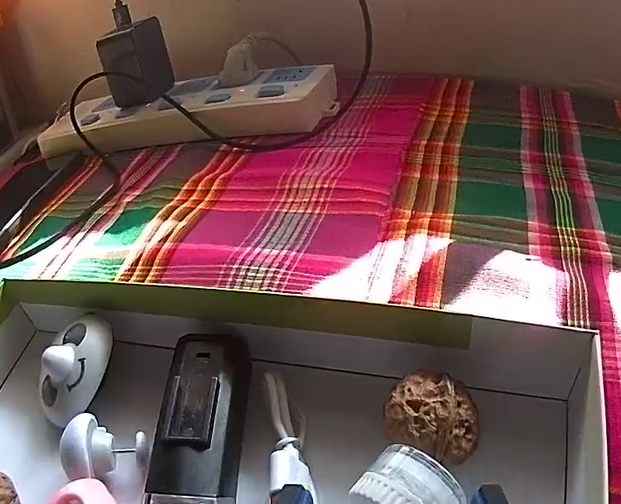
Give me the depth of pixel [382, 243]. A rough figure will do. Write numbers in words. Twenty-three centimetres.
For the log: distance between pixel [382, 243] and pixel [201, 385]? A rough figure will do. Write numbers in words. Eleven centimetres.
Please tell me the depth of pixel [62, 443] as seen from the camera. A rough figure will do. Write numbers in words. Fifteen centimetres.
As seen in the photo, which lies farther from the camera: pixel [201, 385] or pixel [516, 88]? Pixel [516, 88].
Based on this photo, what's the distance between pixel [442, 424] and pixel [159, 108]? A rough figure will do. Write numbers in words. Thirty-two centimetres.
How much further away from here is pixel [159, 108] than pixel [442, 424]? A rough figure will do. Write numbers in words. Twenty-four centimetres.
